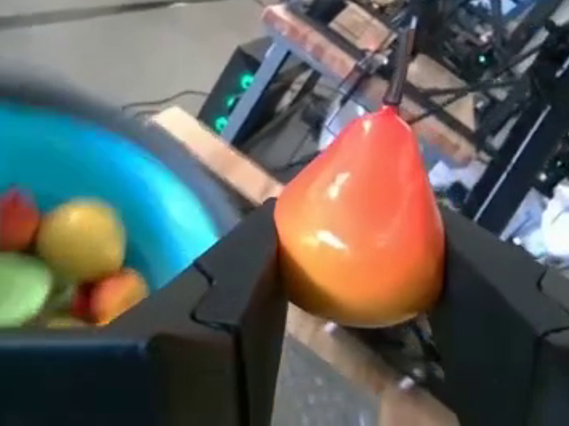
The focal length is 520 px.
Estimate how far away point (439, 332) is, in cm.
9.1
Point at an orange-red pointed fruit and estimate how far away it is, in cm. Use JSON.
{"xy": [361, 226], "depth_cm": 7.9}
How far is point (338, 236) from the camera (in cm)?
7.9
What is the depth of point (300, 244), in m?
0.08
